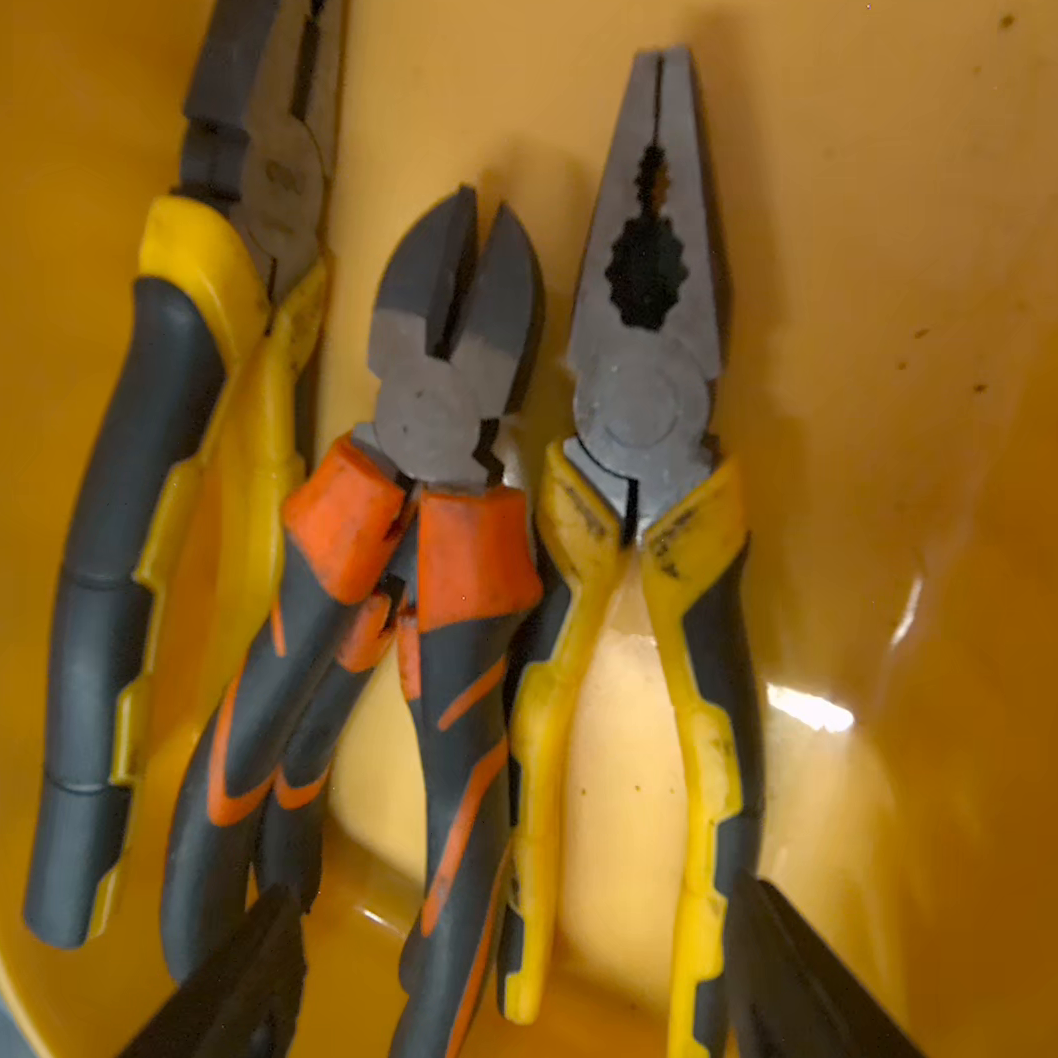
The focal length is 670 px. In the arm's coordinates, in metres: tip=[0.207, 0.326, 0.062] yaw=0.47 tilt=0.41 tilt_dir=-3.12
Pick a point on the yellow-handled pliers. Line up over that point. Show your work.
Yellow-handled pliers: pixel (640, 485)
Where the gripper would land: (624, 729)
Error right in the picture ≈ 0.005 m
Error up in the picture ≈ 0.052 m
Picture right, in the arm's axes = (cos(yaw), sin(yaw)) = (cos(0.47), sin(0.47)) = (0.892, 0.453)
Picture up, in the arm's axes = (-sin(yaw), cos(yaw)) = (-0.453, 0.892)
Move = error right × picture right + error up × picture up = 0.005 × (0.892, 0.453) + 0.052 × (-0.453, 0.892) = (-0.019, 0.049) m
New position = tip + move = (0.207, 0.326) + (-0.019, 0.049) = (0.188, 0.375) m
Length of the move = √((-0.019)² + 0.049²) = 0.053 m
Lined up to begin with (within 0.02 m)? 0.053 ≥ 0.02, so no
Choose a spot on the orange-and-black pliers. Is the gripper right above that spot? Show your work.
Orange-and-black pliers: pixel (400, 494)
Where the gripper would land: (624, 729)
Error right in the picture ≈ -0.034 m
Error up in the picture ≈ 0.050 m
Picture right, in the arm's axes = (cos(yaw), sin(yaw)) = (cos(0.47), sin(0.47)) = (0.892, 0.453)
Picture up, in the arm's axes = (-sin(yaw), cos(yaw)) = (-0.453, 0.892)
Move = error right × picture right + error up × picture up = -0.034 × (0.892, 0.453) + 0.050 × (-0.453, 0.892) = (-0.053, 0.029) m
New position = tip + move = (0.207, 0.326) + (-0.053, 0.029) = (0.154, 0.355) m
Length of the move = √((-0.053)² + 0.029²) = 0.060 m
Lined up (within 0.02 m)? 0.060 ≥ 0.02, so no
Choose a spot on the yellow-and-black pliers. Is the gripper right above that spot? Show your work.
Yellow-and-black pliers: pixel (233, 277)
Where the gripper would land: (624, 729)
Error right in the picture ≈ -0.063 m
Error up in the picture ≈ 0.083 m
Picture right, in the arm's axes = (cos(yaw), sin(yaw)) = (cos(0.47), sin(0.47)) = (0.892, 0.453)
Picture up, in the arm's axes = (-sin(yaw), cos(yaw)) = (-0.453, 0.892)
Move = error right × picture right + error up × picture up = -0.063 × (0.892, 0.453) + 0.083 × (-0.453, 0.892) = (-0.094, 0.045) m
New position = tip + move = (0.207, 0.326) + (-0.094, 0.045) = (0.113, 0.371) m
Length of the move = √((-0.094)² + 0.045²) = 0.104 m
Lined up (within 0.02 m)? 0.104 ≥ 0.02, so no
